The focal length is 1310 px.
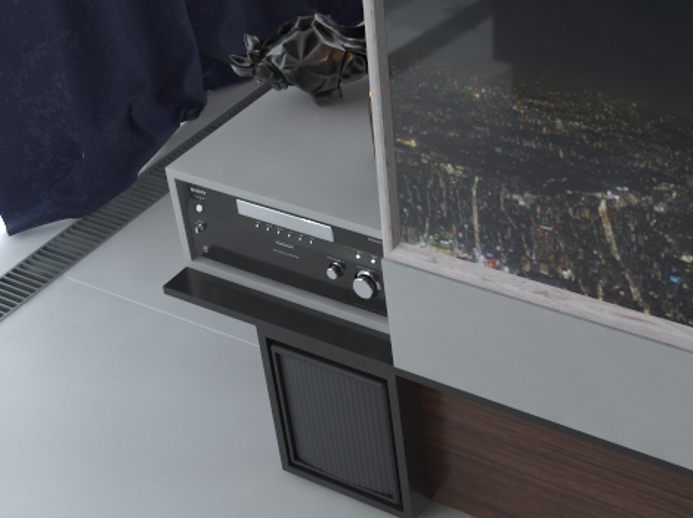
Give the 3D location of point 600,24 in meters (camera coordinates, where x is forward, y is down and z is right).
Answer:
(1.39, -0.25, 0.28)

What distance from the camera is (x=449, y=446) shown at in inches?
78.5

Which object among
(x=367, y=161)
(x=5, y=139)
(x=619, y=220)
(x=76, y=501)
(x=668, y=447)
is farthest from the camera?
(x=5, y=139)

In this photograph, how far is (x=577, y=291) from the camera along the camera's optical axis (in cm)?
161

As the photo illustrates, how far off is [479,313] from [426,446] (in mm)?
383

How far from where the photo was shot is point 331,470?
2.11m

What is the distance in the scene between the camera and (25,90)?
2.75m

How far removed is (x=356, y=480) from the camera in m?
2.09

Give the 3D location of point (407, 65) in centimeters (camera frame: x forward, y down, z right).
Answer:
(158, -24, 7)

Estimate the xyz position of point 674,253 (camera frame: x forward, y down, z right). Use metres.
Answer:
(1.49, -0.01, 0.38)

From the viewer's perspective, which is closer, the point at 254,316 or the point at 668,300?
the point at 668,300

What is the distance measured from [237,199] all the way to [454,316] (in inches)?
16.6

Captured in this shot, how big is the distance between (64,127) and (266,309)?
40.2 inches

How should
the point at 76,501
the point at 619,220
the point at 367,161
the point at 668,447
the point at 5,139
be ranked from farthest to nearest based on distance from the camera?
the point at 5,139 > the point at 76,501 > the point at 367,161 > the point at 668,447 > the point at 619,220

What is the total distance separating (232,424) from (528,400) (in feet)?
2.29

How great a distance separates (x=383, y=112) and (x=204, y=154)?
0.48 metres

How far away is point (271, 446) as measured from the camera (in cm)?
224

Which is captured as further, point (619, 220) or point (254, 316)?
point (254, 316)

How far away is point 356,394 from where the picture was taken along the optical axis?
6.45ft

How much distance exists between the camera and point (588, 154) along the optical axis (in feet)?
4.89

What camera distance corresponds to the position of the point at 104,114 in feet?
9.84

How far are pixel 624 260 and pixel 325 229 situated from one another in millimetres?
511

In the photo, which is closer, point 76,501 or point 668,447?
point 668,447
